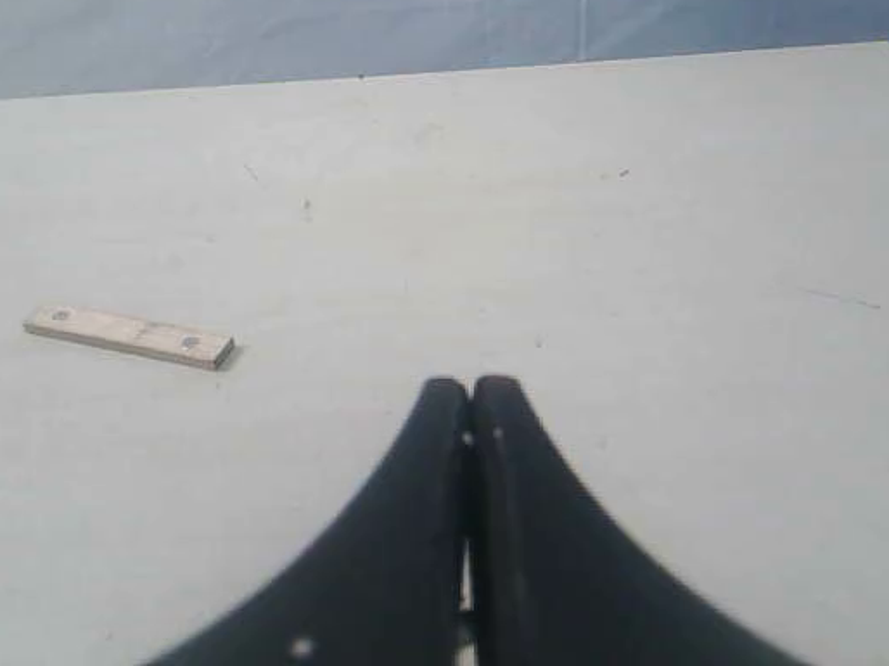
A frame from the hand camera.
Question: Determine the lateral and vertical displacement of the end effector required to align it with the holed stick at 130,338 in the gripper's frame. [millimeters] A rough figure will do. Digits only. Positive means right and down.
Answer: (-168, 133)

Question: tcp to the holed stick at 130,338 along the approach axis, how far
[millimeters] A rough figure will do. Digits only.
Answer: 277

